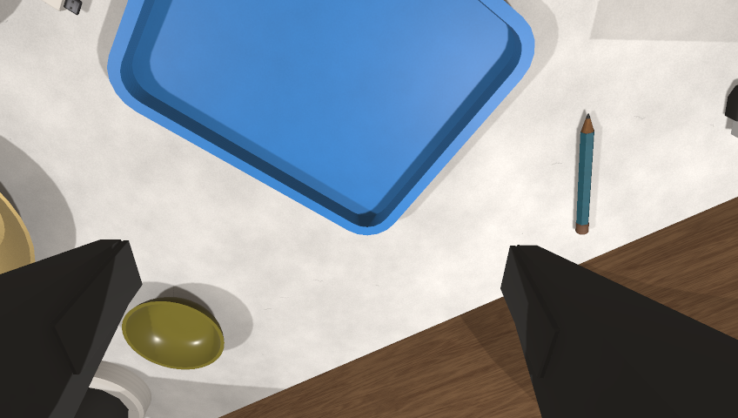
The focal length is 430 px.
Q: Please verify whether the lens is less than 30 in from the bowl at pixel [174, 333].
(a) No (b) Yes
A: b
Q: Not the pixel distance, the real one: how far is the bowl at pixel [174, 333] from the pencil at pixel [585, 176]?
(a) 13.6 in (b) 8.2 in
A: a
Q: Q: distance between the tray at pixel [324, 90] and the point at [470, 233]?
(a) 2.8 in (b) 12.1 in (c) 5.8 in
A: c
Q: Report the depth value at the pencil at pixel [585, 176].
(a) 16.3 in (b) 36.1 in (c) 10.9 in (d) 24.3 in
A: c
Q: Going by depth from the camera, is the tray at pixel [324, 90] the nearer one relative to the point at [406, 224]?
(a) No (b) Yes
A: b
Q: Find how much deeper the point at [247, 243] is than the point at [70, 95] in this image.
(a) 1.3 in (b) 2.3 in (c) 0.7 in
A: b
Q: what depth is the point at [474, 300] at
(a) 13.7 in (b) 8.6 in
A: a
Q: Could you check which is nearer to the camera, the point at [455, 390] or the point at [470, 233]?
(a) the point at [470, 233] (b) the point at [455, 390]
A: a
